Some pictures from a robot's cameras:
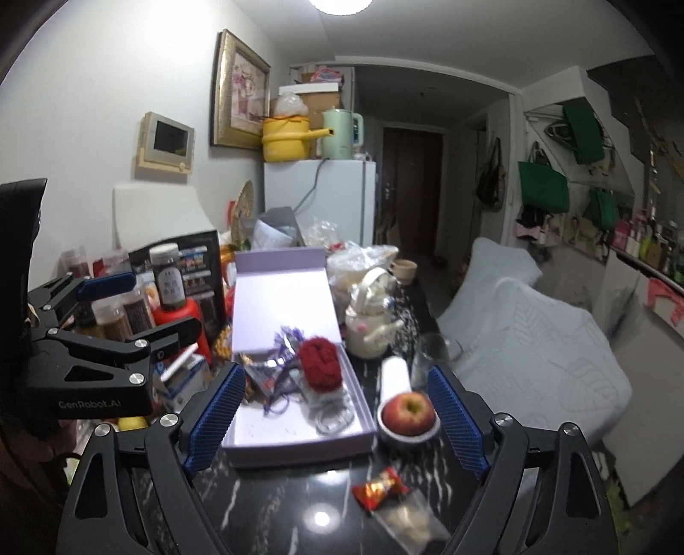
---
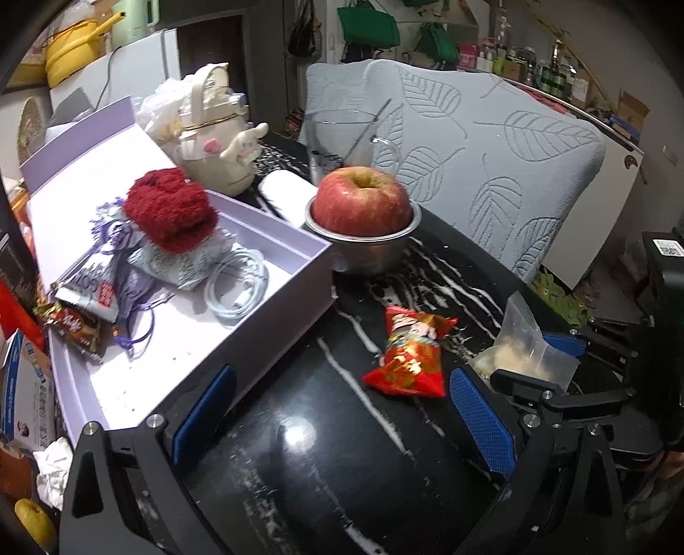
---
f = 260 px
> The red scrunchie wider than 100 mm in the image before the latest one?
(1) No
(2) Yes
1
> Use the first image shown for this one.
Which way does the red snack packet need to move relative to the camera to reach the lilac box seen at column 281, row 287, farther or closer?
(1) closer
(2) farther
2
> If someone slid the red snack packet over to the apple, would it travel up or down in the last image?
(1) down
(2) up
2
